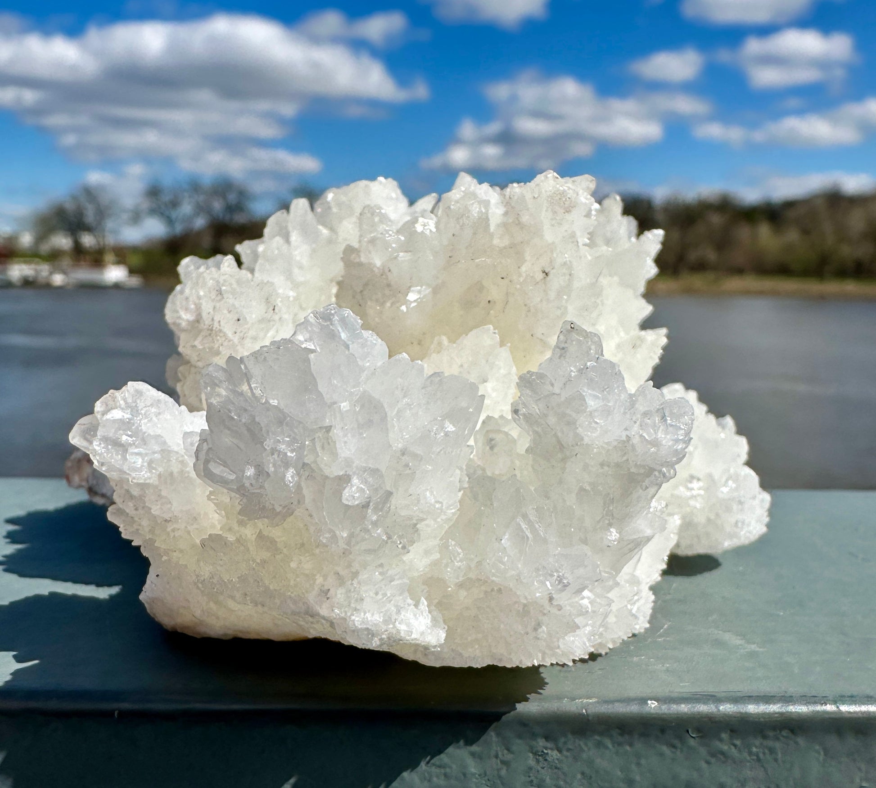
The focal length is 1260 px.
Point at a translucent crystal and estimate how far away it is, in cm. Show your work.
Location: (423, 430)
Edges: (81, 446), (728, 419)
Apparent size = √((728 - 81)² + (446 - 419)²) = 648 px
Physical size ≈ 9.8 cm
Distance = focal length · physical size / apparent size = 1260 · 9.8 / 648 = 19.1 cm
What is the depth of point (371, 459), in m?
0.18
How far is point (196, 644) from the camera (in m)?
0.21
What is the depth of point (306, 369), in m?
0.18
